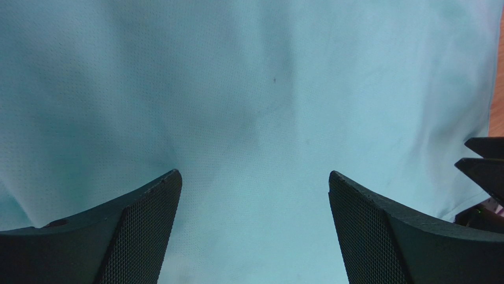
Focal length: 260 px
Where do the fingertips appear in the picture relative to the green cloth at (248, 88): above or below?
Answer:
below
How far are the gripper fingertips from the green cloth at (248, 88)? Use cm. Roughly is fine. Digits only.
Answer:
6
